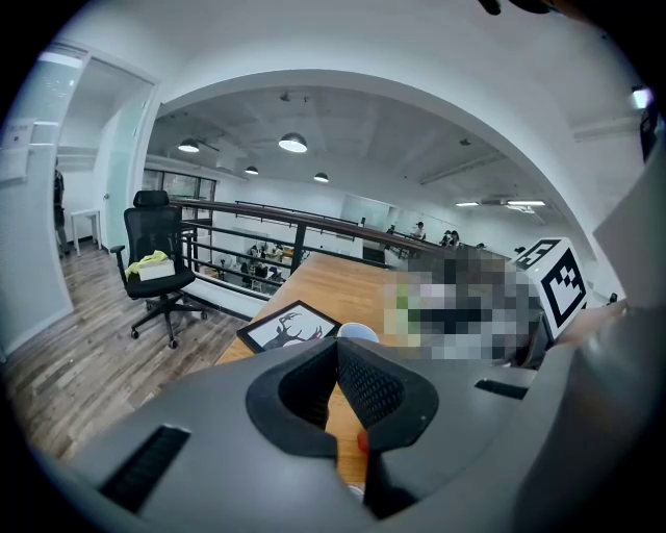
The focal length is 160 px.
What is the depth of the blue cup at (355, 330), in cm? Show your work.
Physical size ≈ 7.3 cm
Edge pixels: (339, 328), (376, 334)
Size in the image = sqrt((376 - 339)^2 + (334 - 328)^2) = 37 px
Distance from the camera = focal length * physical size / size in the image = 160 * 7.3 / 37 = 31.6 cm
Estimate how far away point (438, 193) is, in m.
5.560
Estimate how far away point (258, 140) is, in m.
4.343
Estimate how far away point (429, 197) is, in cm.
568.6
